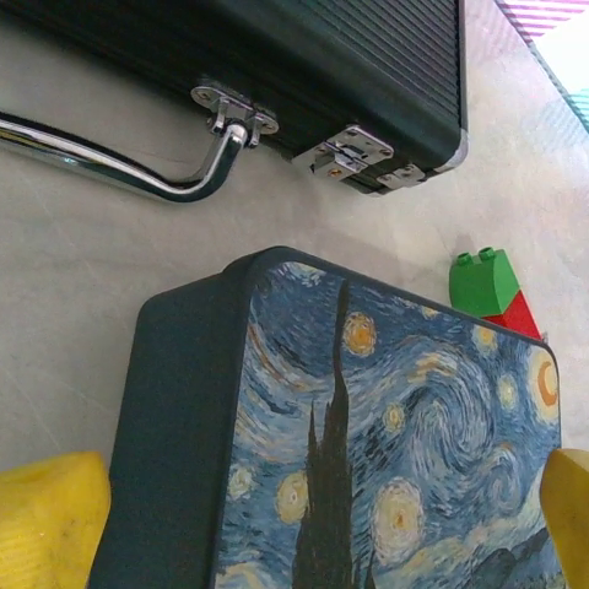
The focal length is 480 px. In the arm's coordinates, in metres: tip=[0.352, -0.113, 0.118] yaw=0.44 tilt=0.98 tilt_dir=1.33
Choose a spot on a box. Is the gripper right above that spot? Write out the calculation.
Box: at (400, 465)
Spot straight below the gripper: (251, 469)
Error right in the picture: about 0.052 m
Error up in the picture: about -0.002 m
Picture right, in the arm's axes = (cos(yaw), sin(yaw)) = (cos(0.44), sin(0.44)) = (0.905, 0.426)
Picture up, in the arm's axes = (-sin(yaw), cos(yaw)) = (-0.426, 0.905)
Move = error right * picture right + error up * picture up = 0.052 * (0.905, 0.426) + (-0.002) * (-0.426, 0.905) = (0.048, 0.020) m
New position = tip + move = (0.352, -0.113) + (0.048, 0.020) = (0.400, -0.093) m
Length of the move = sqrt(0.048^2 + 0.020^2) = 0.052 m
Lined up (within 0.02 m)? 0.052 >= 0.02, so no
